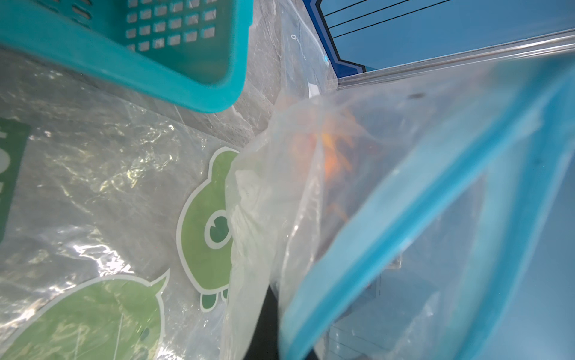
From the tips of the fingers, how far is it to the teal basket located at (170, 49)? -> 15.6cm.
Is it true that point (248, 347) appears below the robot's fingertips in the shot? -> Yes.
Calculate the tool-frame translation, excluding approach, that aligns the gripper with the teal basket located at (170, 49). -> 7.5cm to the left and 9.8cm up.
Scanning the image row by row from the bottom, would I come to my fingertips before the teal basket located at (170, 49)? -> Yes.
